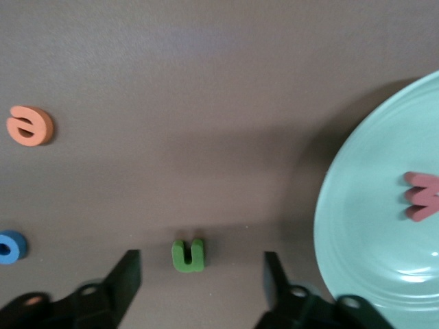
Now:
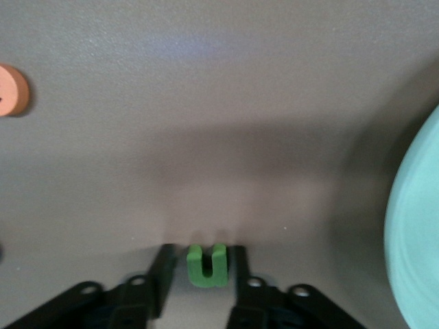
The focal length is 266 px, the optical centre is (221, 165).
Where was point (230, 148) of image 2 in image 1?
[203, 167]
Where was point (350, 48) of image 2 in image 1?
[288, 95]
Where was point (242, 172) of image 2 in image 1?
[212, 185]
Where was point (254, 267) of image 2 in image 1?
[224, 256]
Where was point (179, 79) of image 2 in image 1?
[164, 118]
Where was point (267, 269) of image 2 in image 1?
[234, 257]
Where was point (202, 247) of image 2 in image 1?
[184, 240]
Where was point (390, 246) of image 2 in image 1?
[316, 238]
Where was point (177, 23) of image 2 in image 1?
[162, 78]
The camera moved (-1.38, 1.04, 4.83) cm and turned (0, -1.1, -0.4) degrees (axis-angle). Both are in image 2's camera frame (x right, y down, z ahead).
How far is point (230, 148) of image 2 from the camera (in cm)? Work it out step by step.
Match in image 1: (203, 167)
Lens distortion: small
With the camera's turn undone = (203, 167) rotated by (0, 1.1, 0.4) degrees = (208, 167)
Disparity in x = 208 − 230 = -22 px
Pixels from centre = 208 − 221 = -13 px
Depth = (focal length × move right − pixels from centre × move ahead) / disparity = (266 × (-1.38) − (-13) × 4.83) / (-22) = (-367.08 − (-62.79)) / (-22) = -304.29 / (-22) = 13.8 cm
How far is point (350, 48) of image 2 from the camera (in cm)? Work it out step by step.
Match in image 1: (288, 95)
Lens distortion: small
With the camera's turn undone = (288, 95) rotated by (0, 1.1, 0.4) degrees = (294, 95)
Disparity in x = 294 − 350 = -56 px
Pixels from centre = 294 − 221 = 73 px
Depth = (focal length × move right − pixels from centre × move ahead) / disparity = (266 × (-1.38) − 73 × 4.83) / (-56) = (-367.08 − 352.59) / (-56) = -719.67 / (-56) = 12.9 cm
